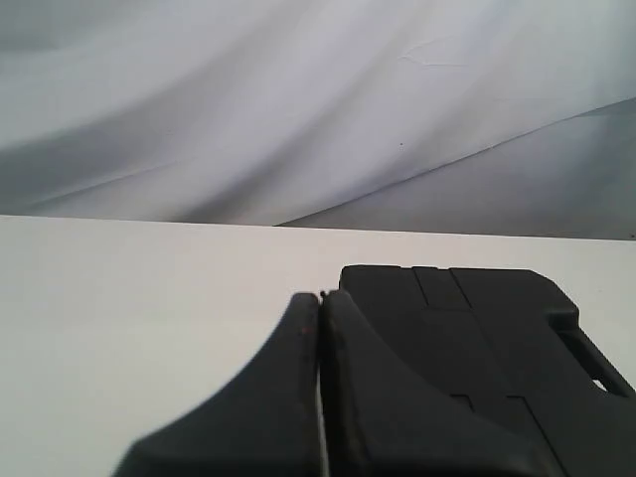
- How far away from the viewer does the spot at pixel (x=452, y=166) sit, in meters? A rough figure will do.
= 0.98
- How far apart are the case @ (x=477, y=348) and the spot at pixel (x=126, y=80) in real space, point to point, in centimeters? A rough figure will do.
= 77
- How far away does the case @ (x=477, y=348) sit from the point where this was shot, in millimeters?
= 366
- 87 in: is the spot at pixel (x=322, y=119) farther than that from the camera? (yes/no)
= no
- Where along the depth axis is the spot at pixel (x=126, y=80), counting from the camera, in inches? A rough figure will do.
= 35
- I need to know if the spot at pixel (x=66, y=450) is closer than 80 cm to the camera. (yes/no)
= yes
